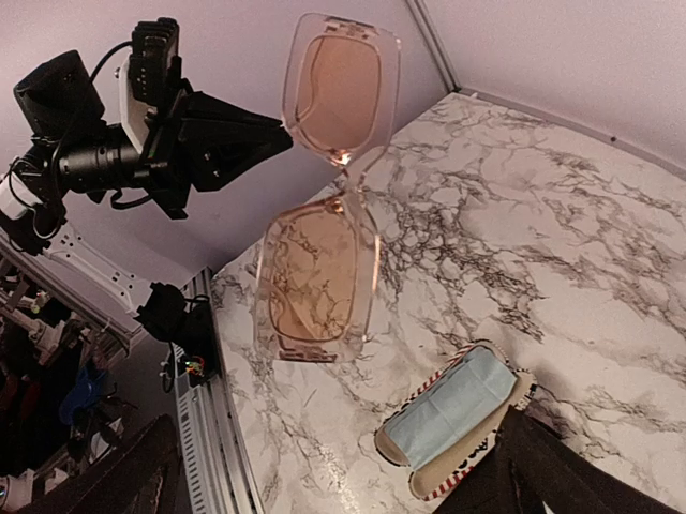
| the point at (88, 326) z distance from camera | 99.2 centimetres |
| distant one of the point at (570, 360), the point at (432, 179) | the point at (432, 179) |
| camera-to-point at (175, 392) distance | 60.7 centimetres |
| depth of the point at (333, 177) | 82.2 centimetres |
| the point at (540, 302) distance to camera | 37.7 centimetres |
| the point at (577, 106) camera range | 50.5 centimetres |
| line length the point at (577, 106) to the point at (333, 177) | 53.0 centimetres |
